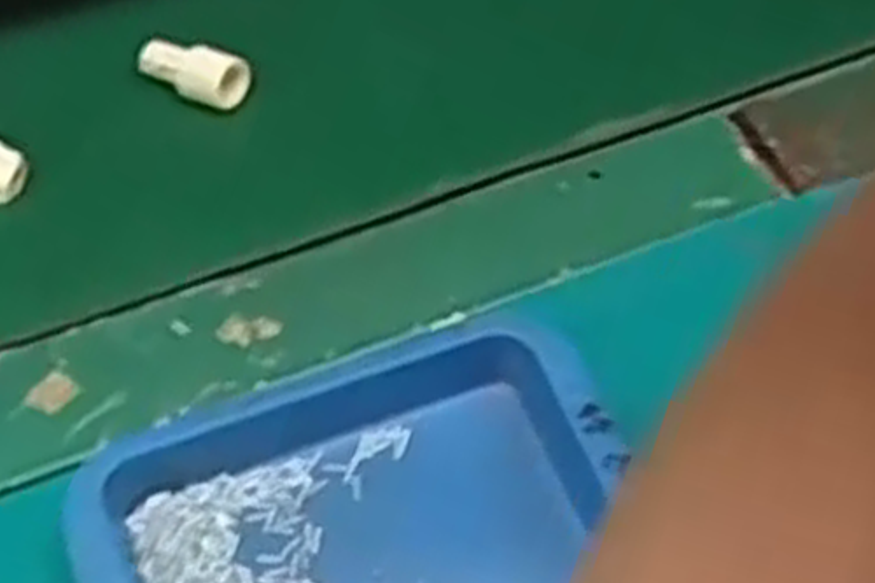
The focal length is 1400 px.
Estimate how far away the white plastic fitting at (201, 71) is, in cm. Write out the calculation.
Edges: (139, 50), (250, 92)
Real size ≈ 4.5 cm
Apparent size = √((250 - 139)² + (92 - 50)²) = 119 px
Depth = focal length × real size / apparent size = 1400 × 4.5 / 119 = 52.9 cm
